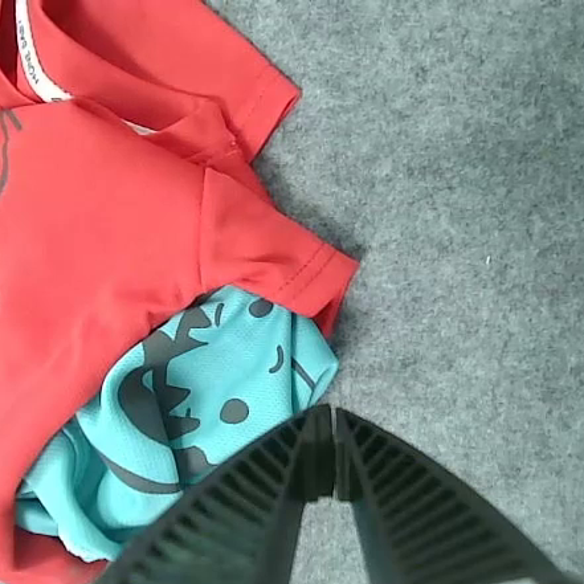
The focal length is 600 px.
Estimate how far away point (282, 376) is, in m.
0.219
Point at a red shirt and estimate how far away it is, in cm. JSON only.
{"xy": [78, 265], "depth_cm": 21.2}
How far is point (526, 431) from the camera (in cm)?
25.5
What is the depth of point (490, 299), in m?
0.249
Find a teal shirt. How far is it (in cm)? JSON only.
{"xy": [199, 411], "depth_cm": 22.0}
